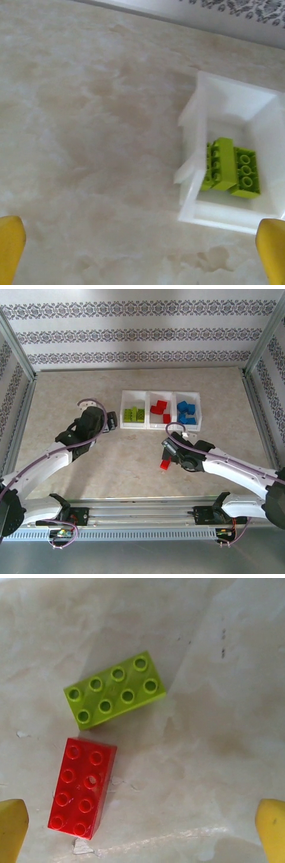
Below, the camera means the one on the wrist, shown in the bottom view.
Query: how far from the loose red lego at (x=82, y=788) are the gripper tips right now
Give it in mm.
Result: About 76mm.
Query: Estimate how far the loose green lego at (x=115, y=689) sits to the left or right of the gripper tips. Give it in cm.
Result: 1.7cm left, roughly.
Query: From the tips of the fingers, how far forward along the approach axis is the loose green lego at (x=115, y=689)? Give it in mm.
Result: Around 80mm to go.
